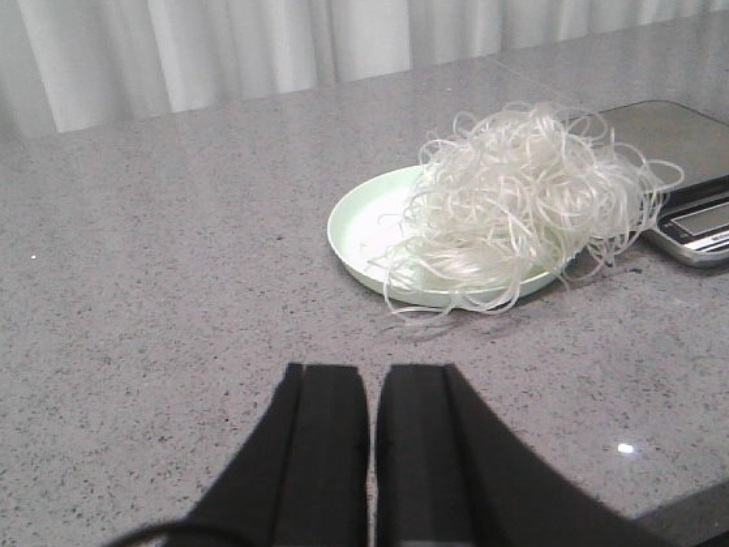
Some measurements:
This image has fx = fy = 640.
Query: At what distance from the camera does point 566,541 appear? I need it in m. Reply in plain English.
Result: Roughly 0.066 metres from the viewpoint.
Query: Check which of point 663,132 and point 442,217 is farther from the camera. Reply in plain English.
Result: The more distant is point 663,132.
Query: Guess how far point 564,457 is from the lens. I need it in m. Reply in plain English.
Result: Depth: 0.308 metres.
